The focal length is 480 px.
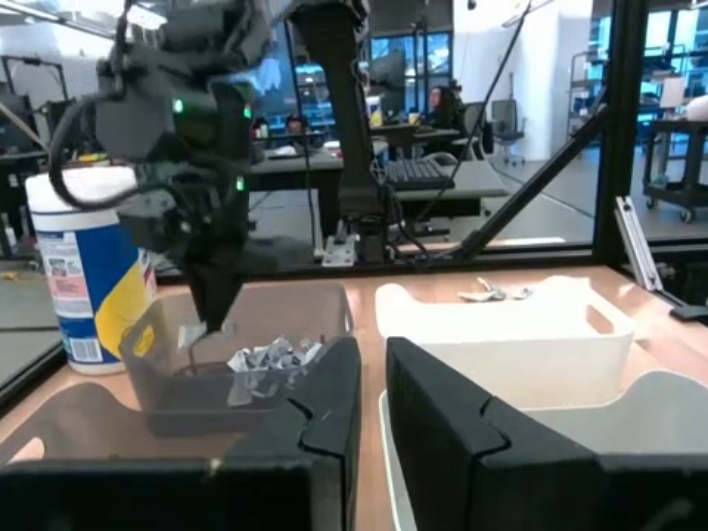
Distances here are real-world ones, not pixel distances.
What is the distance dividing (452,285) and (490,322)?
23.1cm

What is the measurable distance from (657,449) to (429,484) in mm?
296

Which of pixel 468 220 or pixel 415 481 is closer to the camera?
pixel 415 481

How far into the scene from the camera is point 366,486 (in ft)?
1.091

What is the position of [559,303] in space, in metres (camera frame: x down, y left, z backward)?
(0.037, -0.198, -0.475)

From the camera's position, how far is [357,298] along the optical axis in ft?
2.199

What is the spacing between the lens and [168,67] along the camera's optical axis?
1.046ft

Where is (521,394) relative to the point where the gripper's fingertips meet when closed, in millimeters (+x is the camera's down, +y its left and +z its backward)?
(81, -128, -273)

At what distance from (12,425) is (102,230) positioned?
19.4cm

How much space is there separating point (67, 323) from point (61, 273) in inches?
2.24

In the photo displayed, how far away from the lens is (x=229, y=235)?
384mm

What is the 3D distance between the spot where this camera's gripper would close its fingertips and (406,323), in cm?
35.3

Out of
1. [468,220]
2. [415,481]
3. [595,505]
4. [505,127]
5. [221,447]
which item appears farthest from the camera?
[505,127]

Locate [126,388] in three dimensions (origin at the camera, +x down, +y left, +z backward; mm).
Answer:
(124, 230, -465)

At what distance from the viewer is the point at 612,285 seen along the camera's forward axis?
2.226ft

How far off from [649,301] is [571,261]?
6.14 inches

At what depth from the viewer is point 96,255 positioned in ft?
1.480

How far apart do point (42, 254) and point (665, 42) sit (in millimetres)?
5086

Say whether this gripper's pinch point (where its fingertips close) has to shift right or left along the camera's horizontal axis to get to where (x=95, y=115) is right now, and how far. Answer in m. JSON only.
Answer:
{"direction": "left", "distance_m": 0.181}

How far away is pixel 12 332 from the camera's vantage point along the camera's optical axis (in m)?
2.622

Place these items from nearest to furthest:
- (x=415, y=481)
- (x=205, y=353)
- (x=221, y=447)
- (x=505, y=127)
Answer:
(x=415, y=481) < (x=221, y=447) < (x=205, y=353) < (x=505, y=127)

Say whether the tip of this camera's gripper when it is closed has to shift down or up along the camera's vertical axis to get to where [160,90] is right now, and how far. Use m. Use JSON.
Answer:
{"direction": "up", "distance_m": 0.132}

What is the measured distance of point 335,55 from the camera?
23.54 inches

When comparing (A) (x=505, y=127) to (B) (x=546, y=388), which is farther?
(A) (x=505, y=127)

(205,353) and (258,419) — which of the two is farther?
(205,353)

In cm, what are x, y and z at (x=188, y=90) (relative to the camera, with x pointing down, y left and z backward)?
(-12.1, 11.6, -32.5)

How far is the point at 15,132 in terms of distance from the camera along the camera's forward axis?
4117 mm
